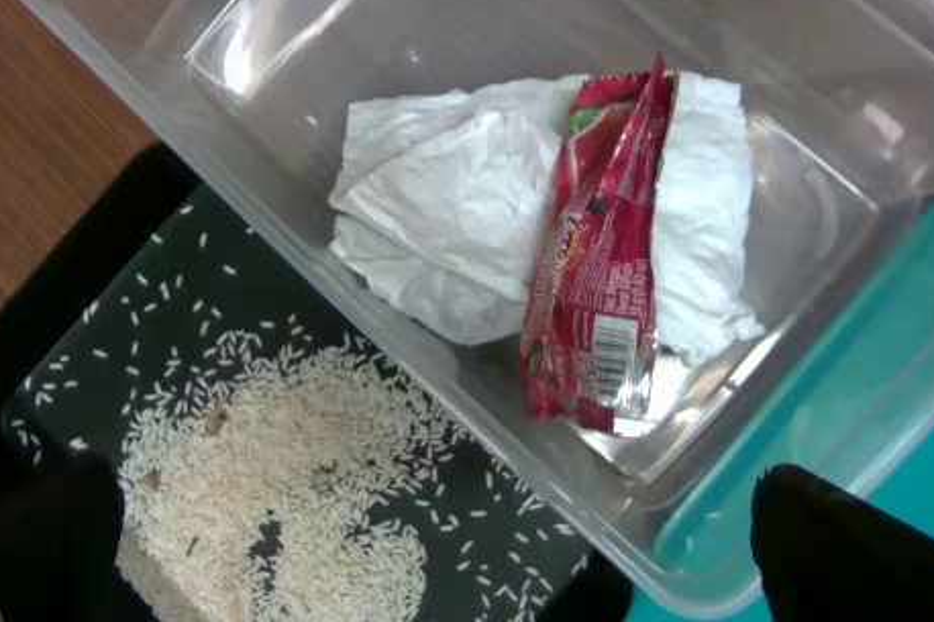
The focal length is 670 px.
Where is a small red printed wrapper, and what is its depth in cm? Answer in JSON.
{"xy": [590, 317], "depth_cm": 24.5}
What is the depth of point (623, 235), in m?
0.244
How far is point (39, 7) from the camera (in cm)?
22.2
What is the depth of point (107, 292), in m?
0.318
